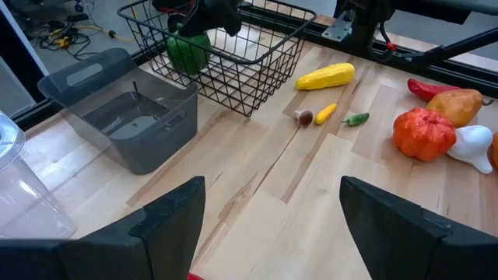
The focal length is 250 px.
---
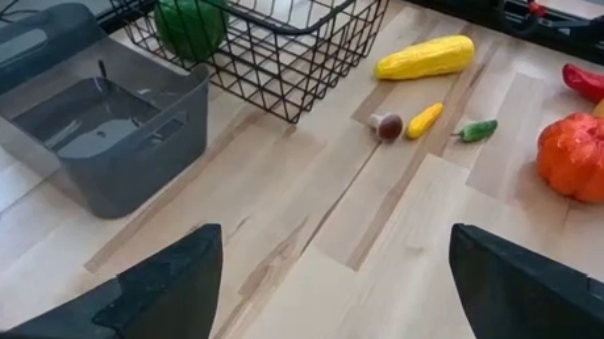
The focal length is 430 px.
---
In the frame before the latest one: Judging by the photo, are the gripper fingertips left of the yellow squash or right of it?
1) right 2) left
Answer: 2)
